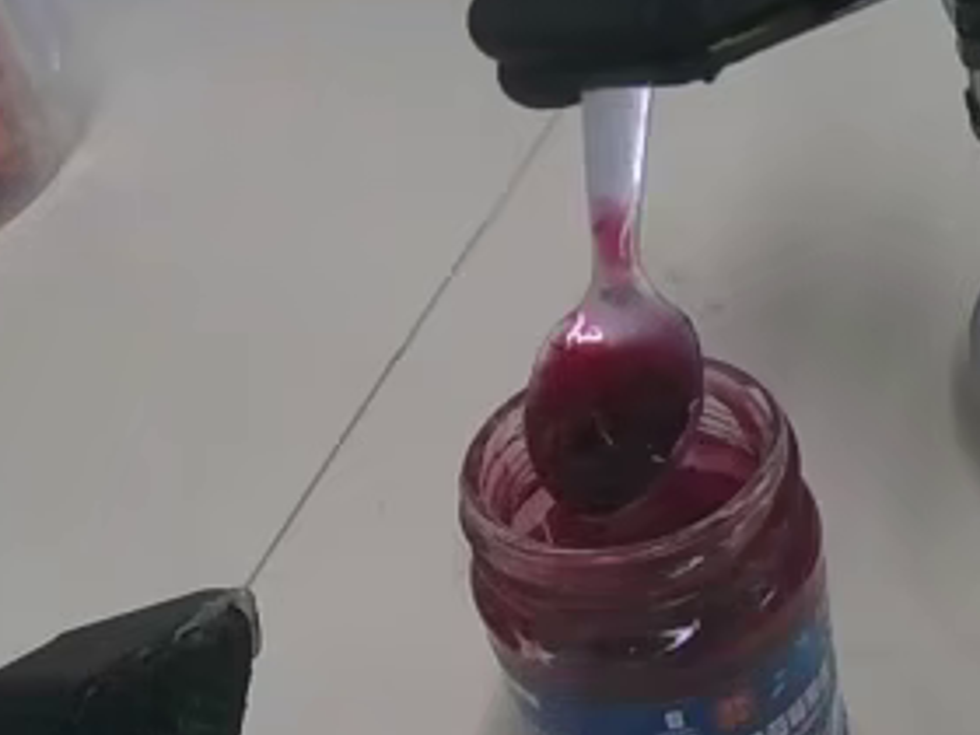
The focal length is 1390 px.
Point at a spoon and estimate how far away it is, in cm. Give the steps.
Position in the image: (614, 393)
Endpoints: (614, 92), (614, 512)
Span in the image = 512 - 92 = 420 px
Physical span ≈ 7.0 cm
Distance from the camera = focal length * physical span / span in the image = 1390 * 7.0 / 420 = 23.2 cm
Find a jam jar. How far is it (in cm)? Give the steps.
Position in the image: (663, 624)
Endpoints: (499, 659), (823, 601)
Span in the image = sqrt((823 - 499)^2 + (659 - 601)^2) = 329 px
Physical span ≈ 5.4 cm
Distance from the camera = focal length * physical span / span in the image = 1390 * 5.4 / 329 = 22.8 cm
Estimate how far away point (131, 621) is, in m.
0.09
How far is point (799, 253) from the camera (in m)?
0.42
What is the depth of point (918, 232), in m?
0.41
